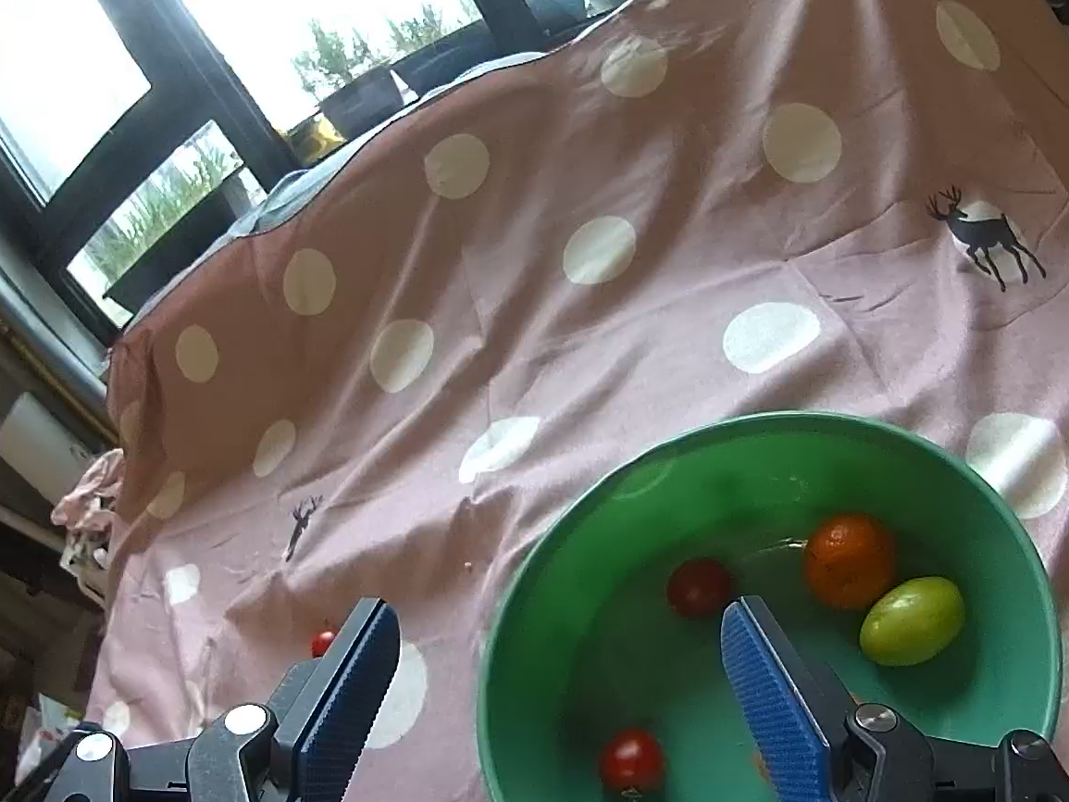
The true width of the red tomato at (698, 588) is 31 millimetres.
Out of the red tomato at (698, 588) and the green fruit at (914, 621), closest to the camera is the green fruit.
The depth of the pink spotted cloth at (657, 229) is 443 millimetres.
